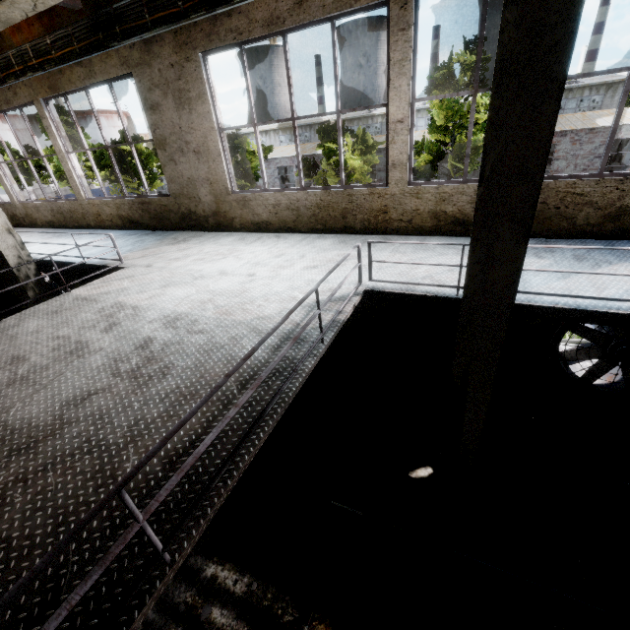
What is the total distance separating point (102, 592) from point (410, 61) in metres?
6.81

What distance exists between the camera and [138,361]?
3402 millimetres

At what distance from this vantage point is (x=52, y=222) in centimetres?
1116

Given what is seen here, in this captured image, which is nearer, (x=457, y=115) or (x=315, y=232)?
(x=315, y=232)

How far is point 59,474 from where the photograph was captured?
2.26 metres

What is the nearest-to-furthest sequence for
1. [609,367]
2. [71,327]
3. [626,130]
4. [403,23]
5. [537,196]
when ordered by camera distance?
[537,196]
[71,327]
[403,23]
[609,367]
[626,130]

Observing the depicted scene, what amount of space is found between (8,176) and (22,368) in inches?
478

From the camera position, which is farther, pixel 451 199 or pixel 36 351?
pixel 451 199

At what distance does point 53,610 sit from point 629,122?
29597mm

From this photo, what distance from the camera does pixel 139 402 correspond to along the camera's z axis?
284 centimetres

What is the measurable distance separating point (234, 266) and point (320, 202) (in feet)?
7.70

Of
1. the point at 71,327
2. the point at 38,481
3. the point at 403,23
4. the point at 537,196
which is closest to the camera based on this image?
the point at 38,481

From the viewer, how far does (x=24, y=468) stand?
2344mm

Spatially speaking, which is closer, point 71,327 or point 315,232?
point 71,327

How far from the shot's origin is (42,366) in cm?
352

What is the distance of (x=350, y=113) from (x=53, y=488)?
190ft

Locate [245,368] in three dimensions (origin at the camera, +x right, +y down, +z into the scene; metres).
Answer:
(-0.68, 0.53, 3.10)

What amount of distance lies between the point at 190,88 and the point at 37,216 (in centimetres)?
883

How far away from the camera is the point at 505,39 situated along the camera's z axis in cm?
230

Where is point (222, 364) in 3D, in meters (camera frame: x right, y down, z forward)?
(-0.93, 0.50, 3.20)

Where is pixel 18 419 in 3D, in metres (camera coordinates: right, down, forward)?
(-2.64, 0.93, 2.81)

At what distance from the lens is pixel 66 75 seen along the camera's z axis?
778 centimetres

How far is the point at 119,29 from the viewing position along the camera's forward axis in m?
6.53
